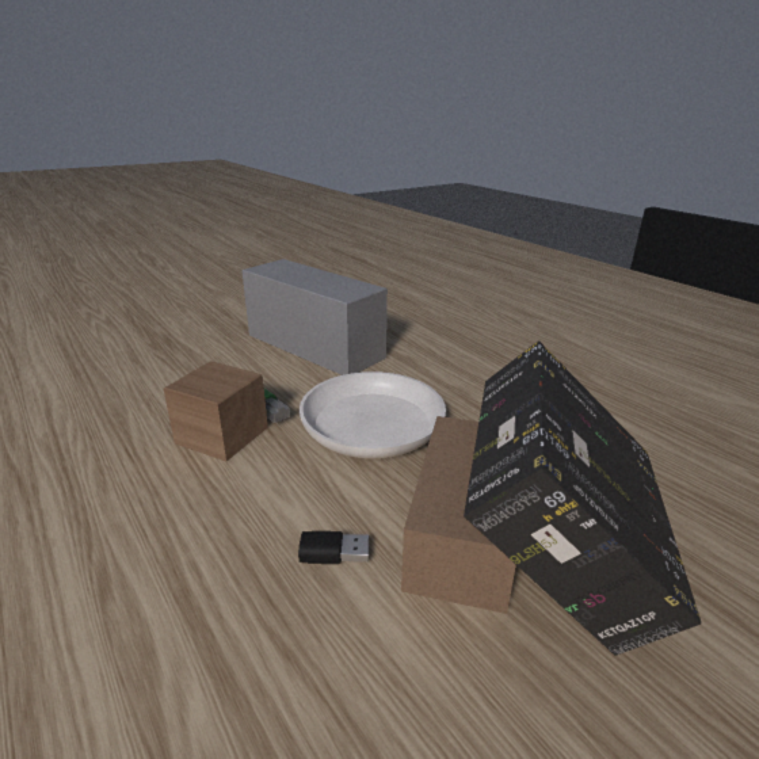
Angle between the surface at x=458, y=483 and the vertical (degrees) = 90
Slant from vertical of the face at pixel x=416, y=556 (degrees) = 0
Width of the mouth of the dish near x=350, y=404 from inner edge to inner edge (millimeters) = 85
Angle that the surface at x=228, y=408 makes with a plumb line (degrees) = 0
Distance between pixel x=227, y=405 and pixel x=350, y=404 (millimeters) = 89
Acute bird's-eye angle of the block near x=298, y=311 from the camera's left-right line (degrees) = 40
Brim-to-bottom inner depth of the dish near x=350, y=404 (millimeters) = 12
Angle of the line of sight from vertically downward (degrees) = 62
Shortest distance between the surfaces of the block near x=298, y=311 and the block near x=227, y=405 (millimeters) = 80
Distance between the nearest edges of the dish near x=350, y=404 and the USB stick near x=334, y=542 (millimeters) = 56
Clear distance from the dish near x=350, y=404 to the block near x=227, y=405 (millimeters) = 20
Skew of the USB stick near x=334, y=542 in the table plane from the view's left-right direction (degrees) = 1
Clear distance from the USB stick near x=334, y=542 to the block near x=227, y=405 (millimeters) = 78
